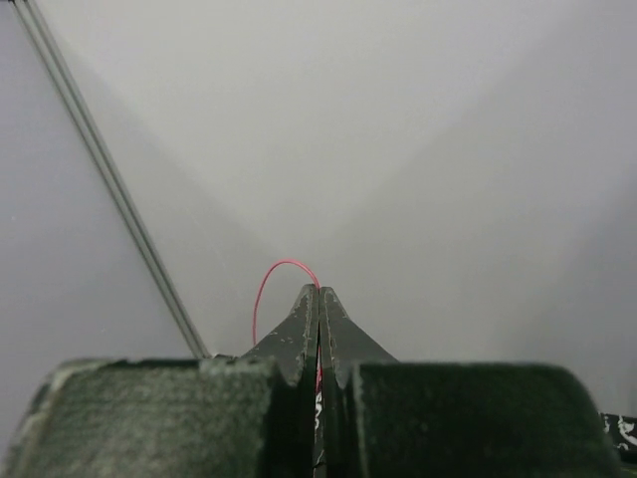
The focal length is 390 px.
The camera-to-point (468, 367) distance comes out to 3 centimetres.
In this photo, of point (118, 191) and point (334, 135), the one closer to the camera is point (334, 135).
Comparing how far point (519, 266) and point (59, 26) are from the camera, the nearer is point (519, 266).
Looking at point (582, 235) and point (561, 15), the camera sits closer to point (561, 15).
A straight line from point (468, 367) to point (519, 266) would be 70 centimetres long.
